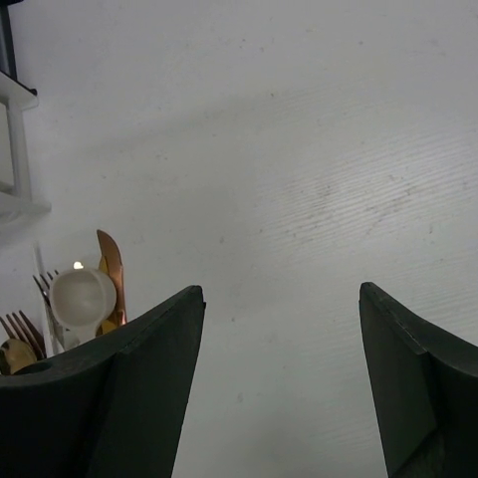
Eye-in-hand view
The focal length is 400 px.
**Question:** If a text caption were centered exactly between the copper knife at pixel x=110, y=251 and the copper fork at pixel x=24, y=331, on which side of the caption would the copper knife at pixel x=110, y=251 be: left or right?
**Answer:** Right.

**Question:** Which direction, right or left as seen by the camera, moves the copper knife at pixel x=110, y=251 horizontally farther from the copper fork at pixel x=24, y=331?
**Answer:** Right.

